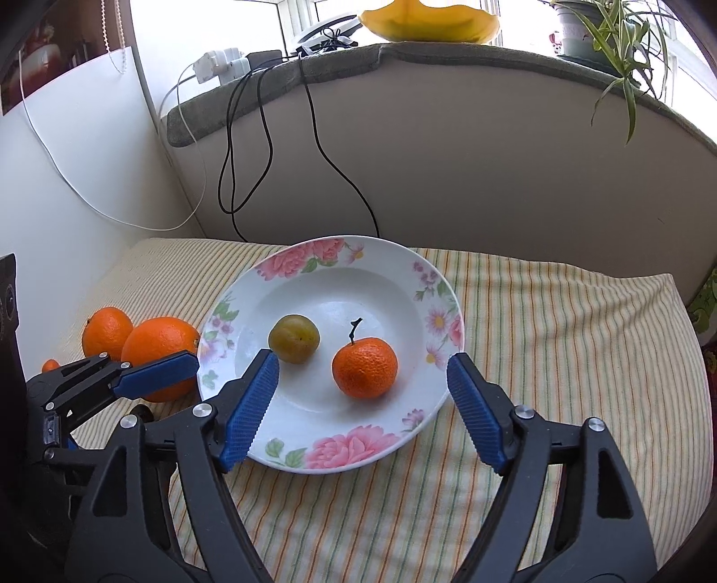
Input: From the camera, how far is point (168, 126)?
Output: ~14.2 in
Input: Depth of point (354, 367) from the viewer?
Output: ~5.5 in
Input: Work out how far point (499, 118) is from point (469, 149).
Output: ~2.3 in
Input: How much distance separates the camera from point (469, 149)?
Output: ~11.5 in
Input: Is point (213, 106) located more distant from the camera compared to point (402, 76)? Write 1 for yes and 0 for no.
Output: 1
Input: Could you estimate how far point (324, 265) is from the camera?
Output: ~8.8 in
